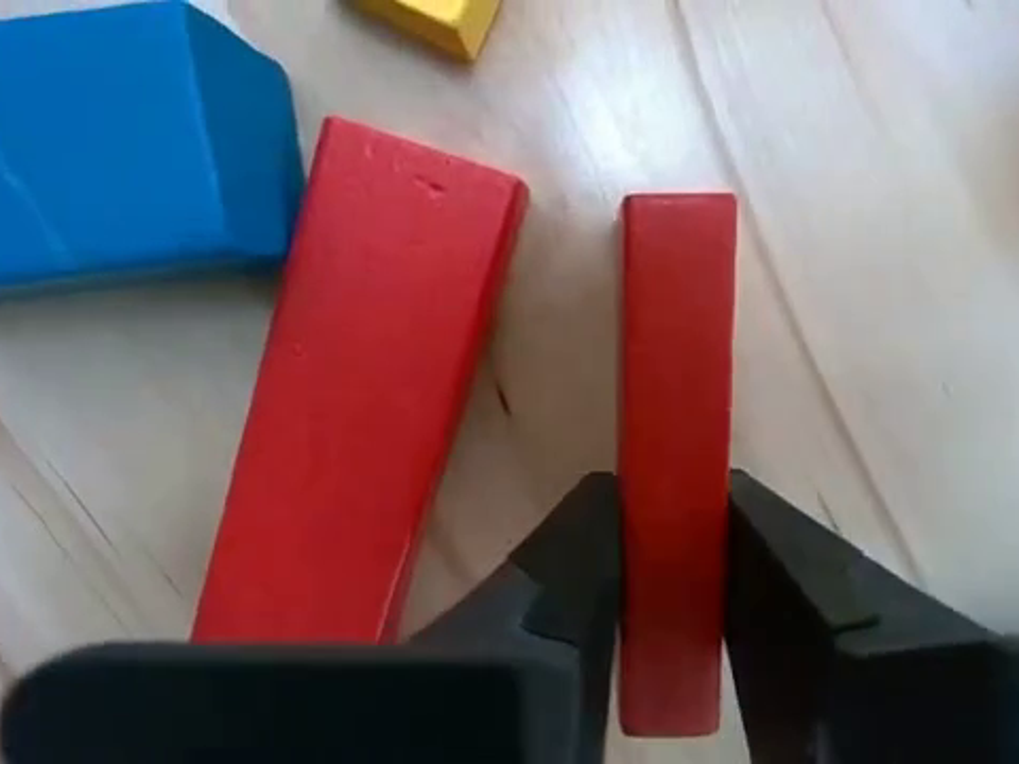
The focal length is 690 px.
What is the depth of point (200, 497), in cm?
11.7
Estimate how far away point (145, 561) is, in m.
0.118
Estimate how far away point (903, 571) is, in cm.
12.0
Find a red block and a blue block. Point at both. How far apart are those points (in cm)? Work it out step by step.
Red block: pixel (412, 213), depth ≈ 9.6 cm
Blue block: pixel (100, 155), depth ≈ 8.1 cm
Gap in the image plane ≈ 3.4 cm
Depth gap = 9.6 - 8.1 = 1.5 cm
Straight-line distance = sqrt(gap in the image plane^2 + depth gap^2) = sqrt(3.4^2 + 1.5^2) = 3.7 cm
